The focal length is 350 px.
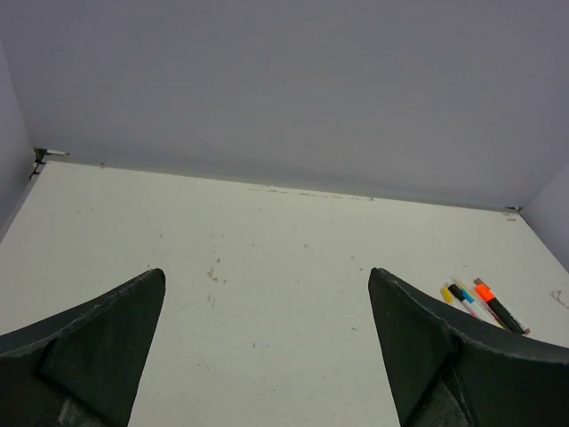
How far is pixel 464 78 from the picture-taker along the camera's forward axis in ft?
2.133

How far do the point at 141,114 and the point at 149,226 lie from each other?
20.5 cm

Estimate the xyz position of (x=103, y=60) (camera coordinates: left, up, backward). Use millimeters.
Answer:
(296, 246, -543)

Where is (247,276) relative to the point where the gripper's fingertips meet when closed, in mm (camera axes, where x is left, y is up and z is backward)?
(60, -71, -405)

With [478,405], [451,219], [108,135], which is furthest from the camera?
[451,219]

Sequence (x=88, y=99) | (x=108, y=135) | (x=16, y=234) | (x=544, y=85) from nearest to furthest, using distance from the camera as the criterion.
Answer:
(x=16, y=234) → (x=88, y=99) → (x=108, y=135) → (x=544, y=85)

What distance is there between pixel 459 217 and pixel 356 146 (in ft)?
1.058

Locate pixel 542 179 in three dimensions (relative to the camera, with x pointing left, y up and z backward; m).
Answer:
(-0.655, 0.096, -0.888)

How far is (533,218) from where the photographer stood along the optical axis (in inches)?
36.78

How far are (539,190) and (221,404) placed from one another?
0.951 meters

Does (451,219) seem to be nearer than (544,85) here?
No

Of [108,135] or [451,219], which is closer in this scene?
[108,135]

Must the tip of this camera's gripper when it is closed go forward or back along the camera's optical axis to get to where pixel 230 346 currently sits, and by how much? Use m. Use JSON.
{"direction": "forward", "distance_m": 0.318}

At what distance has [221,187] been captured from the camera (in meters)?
0.688

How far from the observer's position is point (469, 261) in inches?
28.41

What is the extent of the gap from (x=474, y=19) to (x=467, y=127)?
224 millimetres

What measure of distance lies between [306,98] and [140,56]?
28.4 centimetres

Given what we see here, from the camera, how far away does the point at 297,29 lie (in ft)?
1.801

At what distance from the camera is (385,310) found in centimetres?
12.5

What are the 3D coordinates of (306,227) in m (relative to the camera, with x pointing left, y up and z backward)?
(-0.031, -0.021, -0.669)

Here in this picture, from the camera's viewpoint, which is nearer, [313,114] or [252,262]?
[252,262]

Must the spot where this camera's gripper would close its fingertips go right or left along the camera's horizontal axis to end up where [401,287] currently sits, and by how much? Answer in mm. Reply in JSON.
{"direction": "right", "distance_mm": 45}

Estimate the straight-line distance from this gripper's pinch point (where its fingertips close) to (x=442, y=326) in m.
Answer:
0.078

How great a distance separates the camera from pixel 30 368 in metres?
0.067

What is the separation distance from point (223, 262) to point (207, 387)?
193 mm

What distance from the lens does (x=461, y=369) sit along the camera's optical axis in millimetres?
75

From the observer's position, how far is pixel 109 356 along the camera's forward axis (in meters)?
0.098
